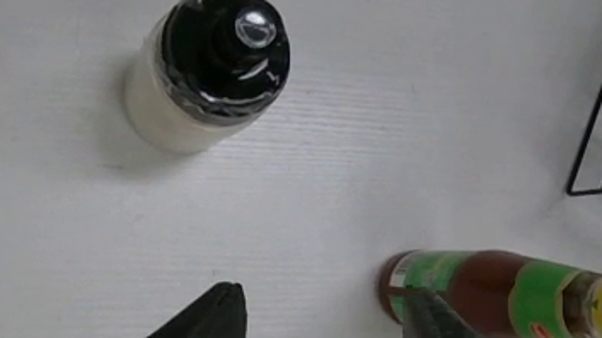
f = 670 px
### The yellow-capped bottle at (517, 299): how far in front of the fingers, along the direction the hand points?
approx. 3.7 inches

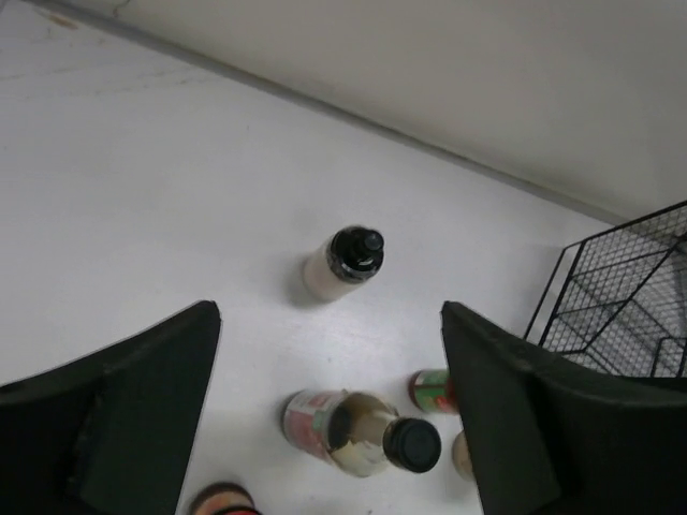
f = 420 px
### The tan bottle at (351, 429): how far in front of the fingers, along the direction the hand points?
approx. 0.7 inches

